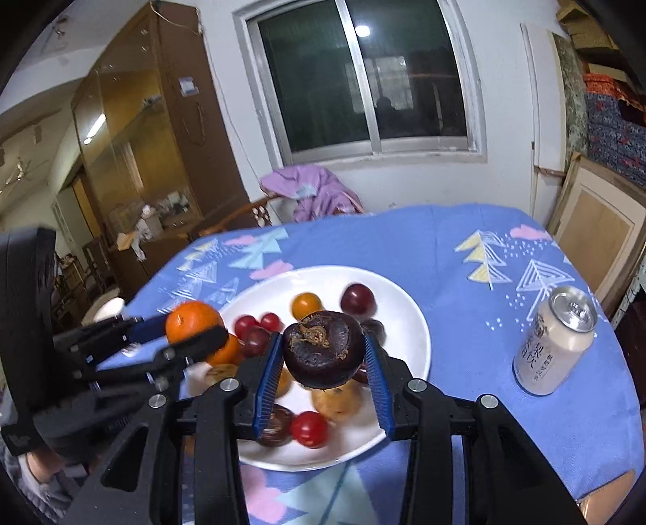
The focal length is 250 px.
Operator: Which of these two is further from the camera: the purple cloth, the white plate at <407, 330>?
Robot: the purple cloth
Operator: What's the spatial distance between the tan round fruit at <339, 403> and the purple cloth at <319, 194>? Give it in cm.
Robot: about 93.7 cm
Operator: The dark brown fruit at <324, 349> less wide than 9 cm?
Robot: yes
